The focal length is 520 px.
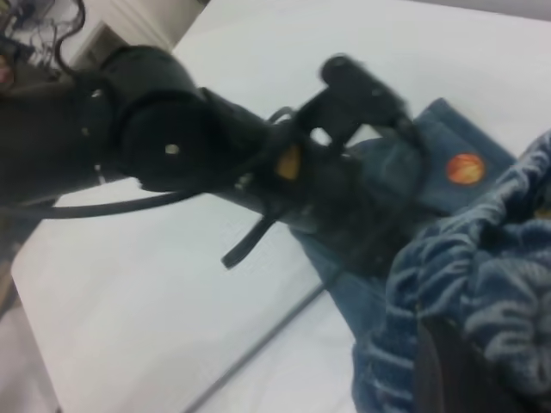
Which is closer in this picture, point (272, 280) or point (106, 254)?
point (272, 280)

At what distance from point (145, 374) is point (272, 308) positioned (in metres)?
0.166

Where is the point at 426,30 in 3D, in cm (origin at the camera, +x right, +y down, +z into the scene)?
(15.3, -17.8, 52.0)

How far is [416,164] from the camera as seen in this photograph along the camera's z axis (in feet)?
1.462

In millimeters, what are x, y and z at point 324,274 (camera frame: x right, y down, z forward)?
(46, 55, 454)

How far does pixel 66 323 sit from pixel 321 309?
15.37 inches

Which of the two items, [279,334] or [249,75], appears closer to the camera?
[279,334]

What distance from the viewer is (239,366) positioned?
47.0 cm

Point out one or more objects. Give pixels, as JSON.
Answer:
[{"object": "leg", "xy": [430, 145]}, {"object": "gathered elastic waistband", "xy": [482, 284]}]

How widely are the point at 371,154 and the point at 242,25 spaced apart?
36.7 cm

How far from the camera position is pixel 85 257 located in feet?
2.374

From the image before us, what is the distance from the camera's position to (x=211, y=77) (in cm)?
73.4

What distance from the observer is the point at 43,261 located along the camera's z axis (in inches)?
31.17

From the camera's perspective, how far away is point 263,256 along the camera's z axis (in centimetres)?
51.2

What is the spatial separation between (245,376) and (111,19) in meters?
0.691

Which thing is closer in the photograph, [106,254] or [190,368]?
[190,368]

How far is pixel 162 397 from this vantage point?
51.1 centimetres

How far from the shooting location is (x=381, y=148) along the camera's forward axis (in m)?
0.476
